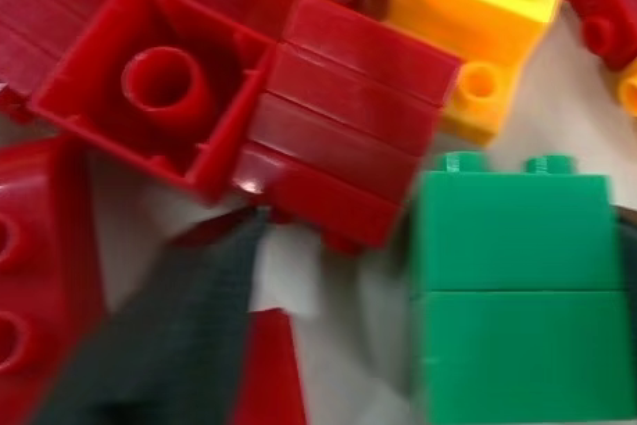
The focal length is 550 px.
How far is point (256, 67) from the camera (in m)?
0.094
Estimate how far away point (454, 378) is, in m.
0.083
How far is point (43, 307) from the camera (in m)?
0.080
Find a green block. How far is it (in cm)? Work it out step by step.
Location: (518, 357)
Edge pixels: (525, 292), (529, 422)
Size in the image = √((529 − 525)² + (422 − 292)²) = 130 px
Actual size ≈ 1.9 cm
Depth = focal length × actual size ÷ size in the image = 550 × 1.9 ÷ 130 = 8.0 cm
